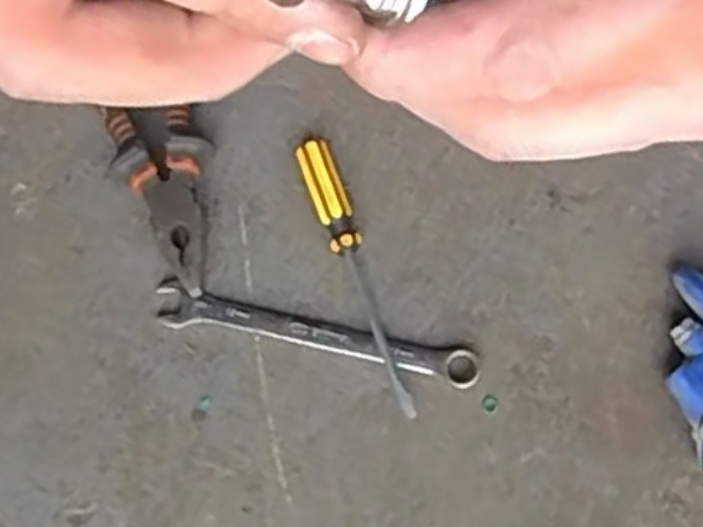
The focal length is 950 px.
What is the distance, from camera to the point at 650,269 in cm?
53.7

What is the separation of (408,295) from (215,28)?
0.39 meters

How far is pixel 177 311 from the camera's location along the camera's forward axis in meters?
0.54

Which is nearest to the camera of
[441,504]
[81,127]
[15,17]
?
[15,17]

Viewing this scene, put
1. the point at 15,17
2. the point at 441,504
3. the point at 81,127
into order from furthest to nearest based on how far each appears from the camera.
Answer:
the point at 81,127
the point at 441,504
the point at 15,17

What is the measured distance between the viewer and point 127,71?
0.16 m

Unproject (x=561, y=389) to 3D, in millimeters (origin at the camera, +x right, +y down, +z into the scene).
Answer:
(117, 70, 525)

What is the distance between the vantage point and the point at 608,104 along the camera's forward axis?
0.17 m

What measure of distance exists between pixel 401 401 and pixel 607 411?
11.4cm

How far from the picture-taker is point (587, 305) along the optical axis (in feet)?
1.76

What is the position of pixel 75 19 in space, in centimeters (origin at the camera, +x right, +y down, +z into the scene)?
(-4.6, -4.0, 15.7)

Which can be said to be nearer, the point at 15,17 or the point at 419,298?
the point at 15,17

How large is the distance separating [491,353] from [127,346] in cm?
20.5

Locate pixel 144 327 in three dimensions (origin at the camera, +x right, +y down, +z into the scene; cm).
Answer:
(-11.7, 3.6, 53.6)

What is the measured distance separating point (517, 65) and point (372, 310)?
372mm

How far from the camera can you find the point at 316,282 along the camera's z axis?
54.2 centimetres

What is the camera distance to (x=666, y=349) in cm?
52.6

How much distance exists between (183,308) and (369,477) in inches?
5.50

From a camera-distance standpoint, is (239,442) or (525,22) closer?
(525,22)

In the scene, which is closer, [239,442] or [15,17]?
[15,17]

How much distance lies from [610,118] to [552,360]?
0.37m

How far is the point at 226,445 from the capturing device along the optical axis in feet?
1.70

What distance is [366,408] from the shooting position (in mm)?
523
